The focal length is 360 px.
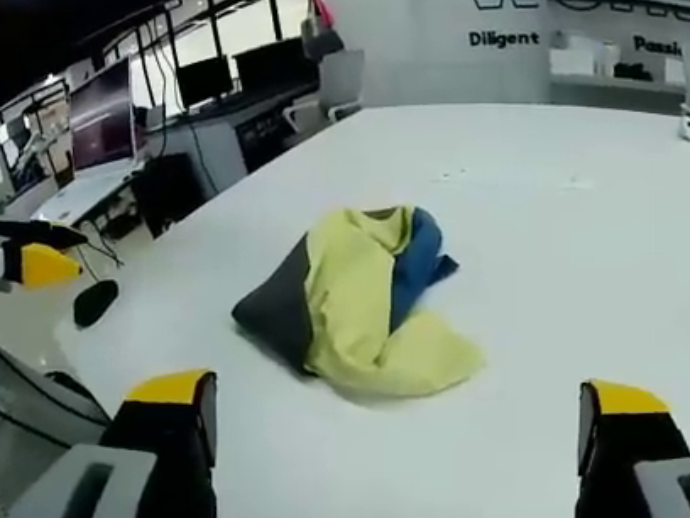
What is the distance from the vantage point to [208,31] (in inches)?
142.15

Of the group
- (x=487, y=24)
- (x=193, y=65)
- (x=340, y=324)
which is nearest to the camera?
(x=340, y=324)

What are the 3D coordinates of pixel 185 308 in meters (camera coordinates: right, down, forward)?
(-0.211, 0.069, 0.435)

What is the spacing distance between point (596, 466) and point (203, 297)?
1.511 feet

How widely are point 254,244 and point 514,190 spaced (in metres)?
0.416

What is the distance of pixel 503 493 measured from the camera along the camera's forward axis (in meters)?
0.184

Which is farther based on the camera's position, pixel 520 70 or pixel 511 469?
pixel 520 70

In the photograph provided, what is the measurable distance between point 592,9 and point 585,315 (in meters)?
2.638

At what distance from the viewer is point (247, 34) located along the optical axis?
3.397m

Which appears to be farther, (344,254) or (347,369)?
(344,254)

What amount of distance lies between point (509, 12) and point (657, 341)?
104.28 inches

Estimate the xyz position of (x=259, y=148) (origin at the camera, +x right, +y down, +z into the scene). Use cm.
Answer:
(-59.0, -73.0, 228.1)

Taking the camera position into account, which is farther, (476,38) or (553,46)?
(476,38)

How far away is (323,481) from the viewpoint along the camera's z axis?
226mm

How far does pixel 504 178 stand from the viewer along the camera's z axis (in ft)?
1.796

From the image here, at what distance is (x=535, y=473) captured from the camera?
18.7cm

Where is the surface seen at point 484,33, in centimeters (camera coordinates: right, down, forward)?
(99.6, -165.7, 209.6)

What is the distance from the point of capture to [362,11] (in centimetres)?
220.7

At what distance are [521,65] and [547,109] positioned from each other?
170.5 centimetres

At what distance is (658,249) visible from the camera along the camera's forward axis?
0.310m

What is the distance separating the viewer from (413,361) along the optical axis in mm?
276

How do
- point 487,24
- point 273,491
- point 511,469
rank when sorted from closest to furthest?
point 511,469
point 273,491
point 487,24

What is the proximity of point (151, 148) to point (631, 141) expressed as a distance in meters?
3.124
